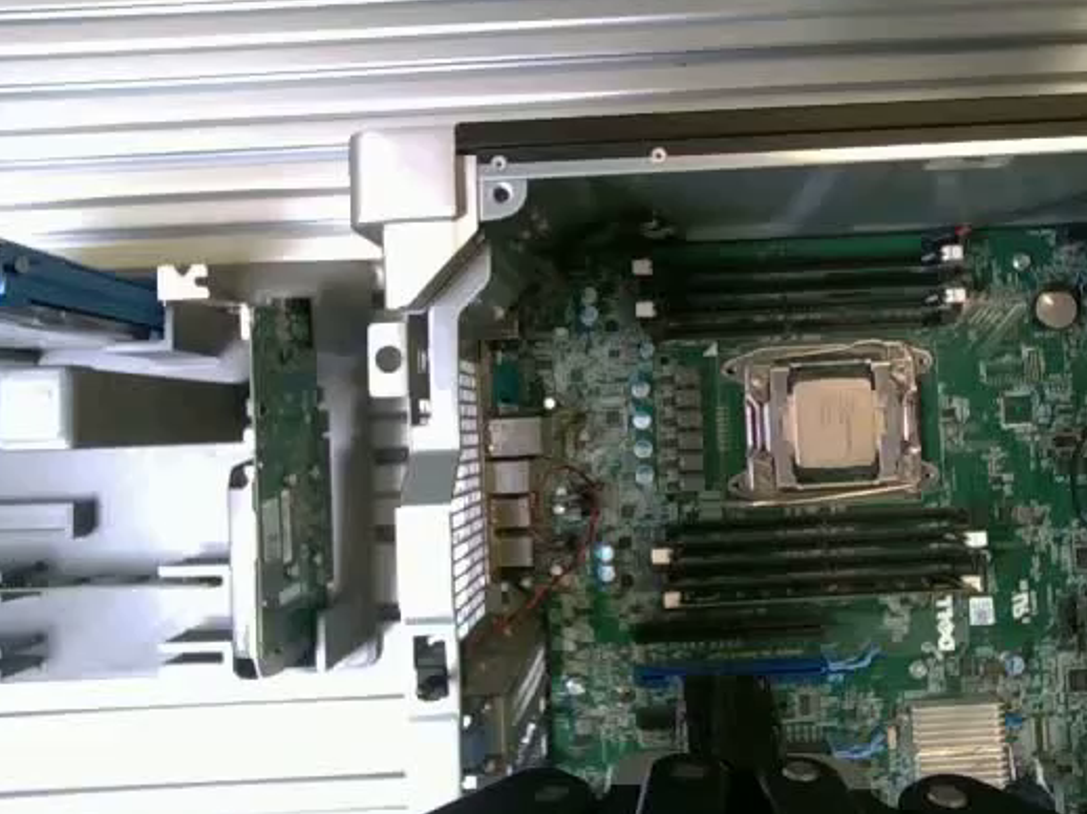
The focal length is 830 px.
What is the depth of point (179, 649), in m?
0.391
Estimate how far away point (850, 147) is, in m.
0.258
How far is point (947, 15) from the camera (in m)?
0.432
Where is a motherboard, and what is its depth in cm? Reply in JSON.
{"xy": [800, 479], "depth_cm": 39.6}
